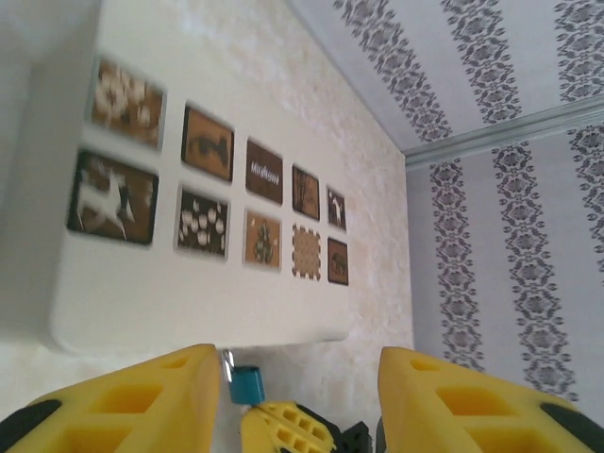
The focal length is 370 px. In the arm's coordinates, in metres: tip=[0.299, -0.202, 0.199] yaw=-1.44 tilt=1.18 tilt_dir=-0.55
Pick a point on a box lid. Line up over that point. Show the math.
Box lid: pixel (190, 311)
Spot straight below the gripper: (86, 361)
Offset right in the picture ≈ 0.048 m
Offset up in the picture ≈ 0.025 m
Picture right, in the arm's axes = (cos(yaw), sin(yaw)) = (cos(-1.44), sin(-1.44)) = (0.130, -0.991)
Picture up, in the arm's axes = (-sin(yaw), cos(yaw)) = (0.991, 0.130)
Move = offset right * picture right + offset up * picture up = 0.048 * (0.130, -0.991) + 0.025 * (0.991, 0.130) = (0.031, -0.044) m
New position = tip + move = (0.299, -0.202) + (0.031, -0.044) = (0.330, -0.246) m
Length of the move = sqrt(0.031^2 + (-0.044)^2) = 0.054 m
Lined up already (within 0.02 m)? 0.054 >= 0.02, so no
